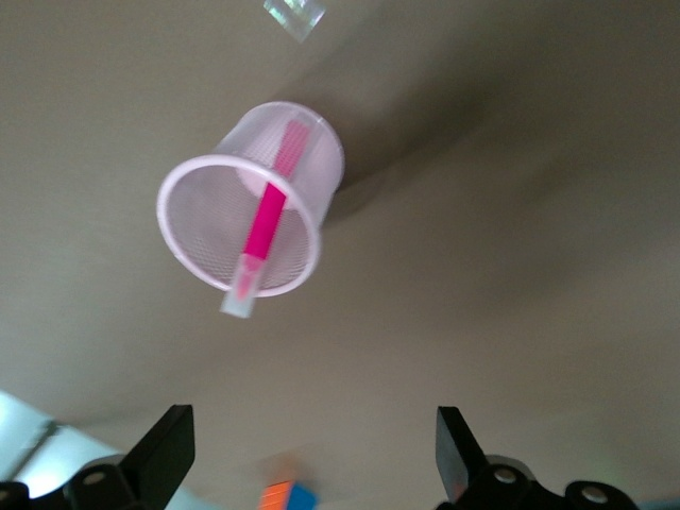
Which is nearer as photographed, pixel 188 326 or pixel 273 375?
pixel 188 326

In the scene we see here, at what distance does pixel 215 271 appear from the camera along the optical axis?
24.7 cm

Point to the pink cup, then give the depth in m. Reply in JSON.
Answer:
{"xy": [179, 242], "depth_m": 0.233}

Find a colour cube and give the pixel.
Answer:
[284,497]

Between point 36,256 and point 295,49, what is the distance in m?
0.340

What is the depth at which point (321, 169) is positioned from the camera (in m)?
0.239

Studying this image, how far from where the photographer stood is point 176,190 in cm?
21.9

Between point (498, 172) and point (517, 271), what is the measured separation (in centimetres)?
8.7

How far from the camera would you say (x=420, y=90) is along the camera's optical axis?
0.819 feet

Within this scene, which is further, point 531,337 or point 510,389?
point 510,389

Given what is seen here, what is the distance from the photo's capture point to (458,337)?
14.69 inches

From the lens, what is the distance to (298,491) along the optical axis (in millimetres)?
621

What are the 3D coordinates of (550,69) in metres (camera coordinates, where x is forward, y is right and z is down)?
(0.231, 0.117, -0.107)

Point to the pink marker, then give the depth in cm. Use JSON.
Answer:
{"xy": [264, 222], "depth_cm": 23.9}

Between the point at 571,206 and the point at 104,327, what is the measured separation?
47.2 cm

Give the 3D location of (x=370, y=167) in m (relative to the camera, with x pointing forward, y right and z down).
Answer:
(0.286, 0.019, -0.064)

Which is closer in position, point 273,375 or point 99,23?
point 99,23

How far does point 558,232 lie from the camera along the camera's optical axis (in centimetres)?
29.2

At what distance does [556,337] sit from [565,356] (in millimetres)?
27

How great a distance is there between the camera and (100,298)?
1.401ft
